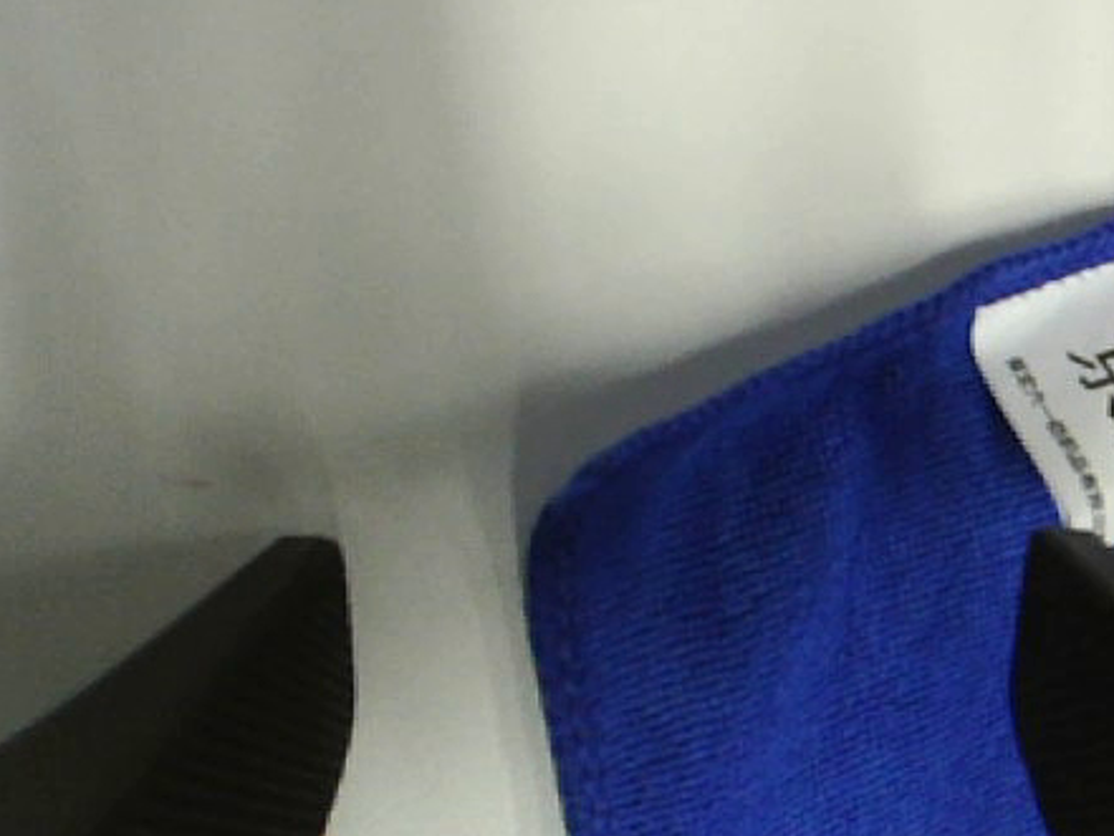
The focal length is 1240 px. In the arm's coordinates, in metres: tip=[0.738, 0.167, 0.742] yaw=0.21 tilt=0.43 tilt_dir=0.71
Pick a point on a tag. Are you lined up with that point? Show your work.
Tag: at (1100, 395)
Where the gripper would land: (615, 565)
Error right in the picture ≈ 0.060 m
Error up in the picture ≈ 0.016 m
Picture right, in the arm's axes = (cos(yaw), sin(yaw)) = (cos(0.21), sin(0.21)) = (0.978, 0.208)
Picture up, in the arm's axes = (-sin(yaw), cos(yaw)) = (-0.208, 0.978)
Move = error right · picture right + error up · picture up = 0.060 · (0.978, 0.208) + 0.016 · (-0.208, 0.978) = (0.055, 0.028) m
New position = tip + move = (0.738, 0.167) + (0.055, 0.028) = (0.793, 0.195) m
Length of the move = √(0.055² + 0.028²) = 0.062 m
Lined up (within 0.02 m)? 0.062 ≥ 0.02, so no
